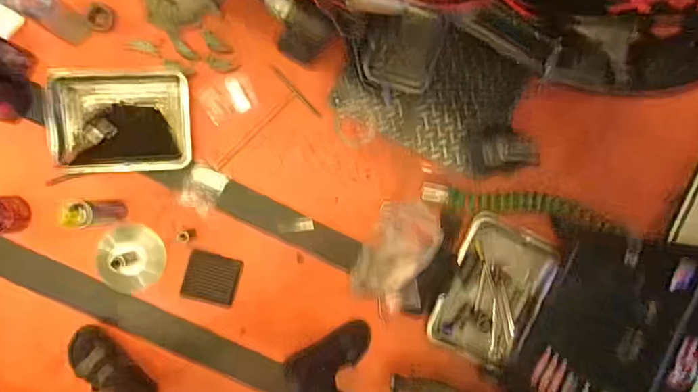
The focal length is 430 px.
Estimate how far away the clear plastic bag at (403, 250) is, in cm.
117.1
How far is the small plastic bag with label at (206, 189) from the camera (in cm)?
116.5
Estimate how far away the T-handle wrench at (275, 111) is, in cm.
117.4
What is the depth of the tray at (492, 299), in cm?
124.1
